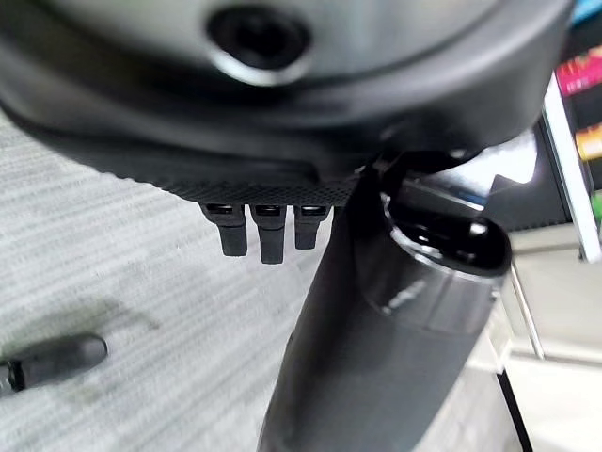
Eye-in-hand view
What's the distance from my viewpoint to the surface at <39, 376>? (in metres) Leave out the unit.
0.449
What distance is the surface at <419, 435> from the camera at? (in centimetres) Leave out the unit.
8.2
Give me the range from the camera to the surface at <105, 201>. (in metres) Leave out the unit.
0.542
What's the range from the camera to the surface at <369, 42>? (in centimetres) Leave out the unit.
4.3
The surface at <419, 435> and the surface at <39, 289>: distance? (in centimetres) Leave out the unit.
63.8
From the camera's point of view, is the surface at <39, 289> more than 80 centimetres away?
nope
